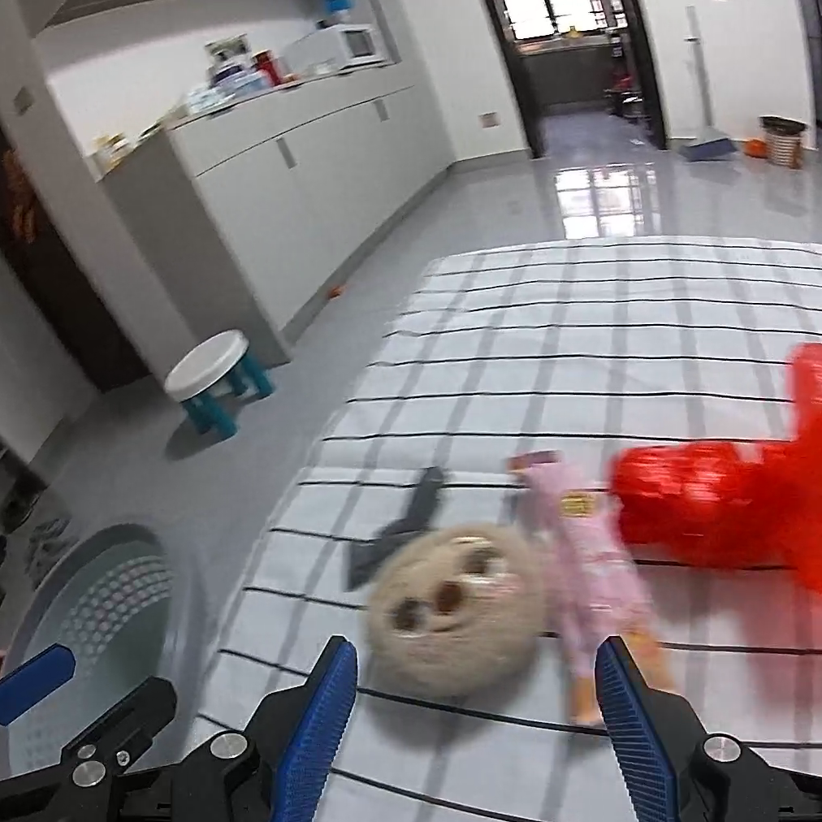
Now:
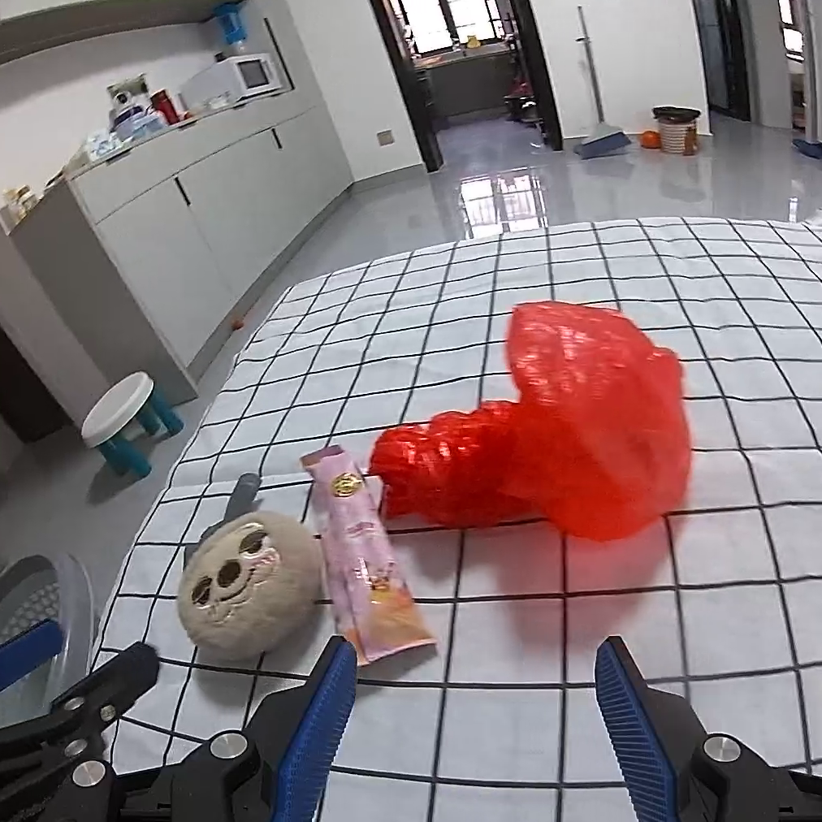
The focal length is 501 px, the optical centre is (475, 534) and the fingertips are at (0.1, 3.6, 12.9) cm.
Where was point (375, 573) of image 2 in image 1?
[629, 614]
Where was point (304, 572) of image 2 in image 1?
[542, 604]
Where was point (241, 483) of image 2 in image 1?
[425, 478]
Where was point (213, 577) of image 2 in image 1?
[422, 600]
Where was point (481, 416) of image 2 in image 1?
[752, 450]
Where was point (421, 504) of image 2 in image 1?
[677, 538]
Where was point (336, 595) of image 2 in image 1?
[566, 630]
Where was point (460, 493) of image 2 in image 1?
[726, 535]
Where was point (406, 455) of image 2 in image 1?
[664, 483]
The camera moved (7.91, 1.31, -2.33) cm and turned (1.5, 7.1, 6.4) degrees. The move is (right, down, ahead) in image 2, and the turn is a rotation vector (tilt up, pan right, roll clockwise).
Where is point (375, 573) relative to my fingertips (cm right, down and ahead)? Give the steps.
Match in image 1: (629, 614)
Lens distortion: small
Without the rotation = (629, 614) rotated by (-1.5, -7.1, -6.4) degrees = (572, 611)
Parallax in x = 572 - 375 = 197 px
Pixels from centre = 572 - 475 = 97 px
Depth = (focal length * move right - pixels from centre * move ahead) / parallax = (501 * 7.91 - 97 * (-2.33)) / 197 = (3962.91 - (-226.01)) / 197 = 4188.92 / 197 = 21.3 cm
Right of the camera = (x - centre x) * depth / focal length = (375 - 475) * 21.3 / 501 = -4.3 cm
Down from the camera = (y - centre y) * depth / focal length = (573 - 534) * 21.3 / 501 = 1.7 cm
Offset = (right, down, depth) - fingertips = (-4.3, 1.7, 21.3) - (0.1, 3.6, 12.9) = (-4.4, -1.9, 8.4) cm
Between the fingers? no
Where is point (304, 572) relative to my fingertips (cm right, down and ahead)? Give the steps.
Match in image 1: (542, 604)
Lens distortion: small
Without the rotation = (542, 604) rotated by (-1.5, -7.1, -6.4) degrees = (488, 612)
Parallax in x = 488 - 304 = 184 px
Pixels from centre = 488 - 475 = 13 px
Depth = (focal length * move right - pixels from centre * move ahead) / parallax = (501 * 7.91 - 13 * (-2.33)) / 184 = (3962.91 - (-30.29)) / 184 = 3993.2 / 184 = 21.7 cm
Right of the camera ≈ -7.8 cm
Down from the camera ≈ 1.7 cm
Offset = (right, down, depth) - fingertips = (-7.8, 1.7, 21.7) - (0.1, 3.6, 12.9) = (-7.9, -1.9, 8.8) cm
Between the fingers? no
